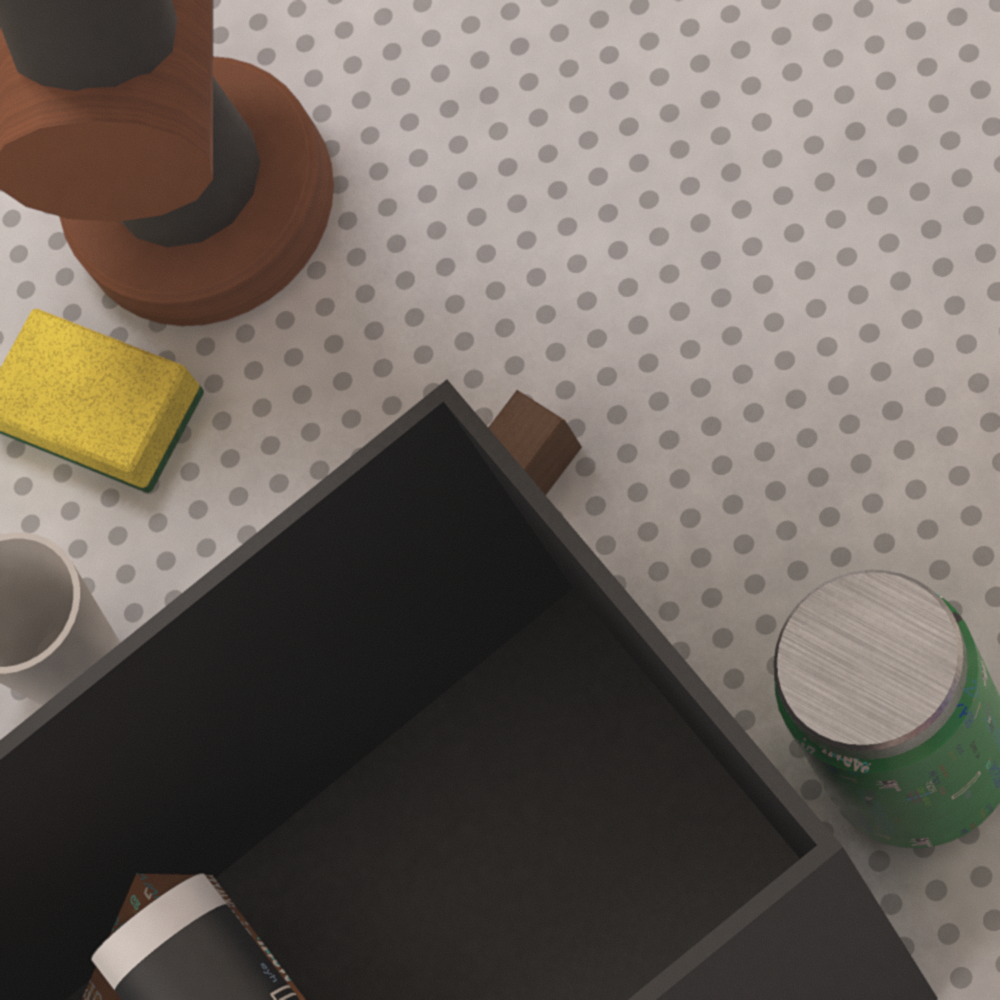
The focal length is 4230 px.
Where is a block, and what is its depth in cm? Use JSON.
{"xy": [536, 439], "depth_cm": 188.8}
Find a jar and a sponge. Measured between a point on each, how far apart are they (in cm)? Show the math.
Jar: at (891, 707), depth ≈ 169.5 cm
Sponge: at (94, 400), depth ≈ 195.9 cm
Offset across the image ≈ 36.8 cm
Depth offset = 195.9 - 169.5 = 26.4 cm
Distance = √(offset across the image² + depth offset²) = √(36.8² + 26.4²) = 45.3 cm
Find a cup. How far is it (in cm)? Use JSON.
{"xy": [43, 616], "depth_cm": 193.8}
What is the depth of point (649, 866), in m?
1.834
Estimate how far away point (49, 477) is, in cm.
198.4
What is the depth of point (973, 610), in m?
1.842
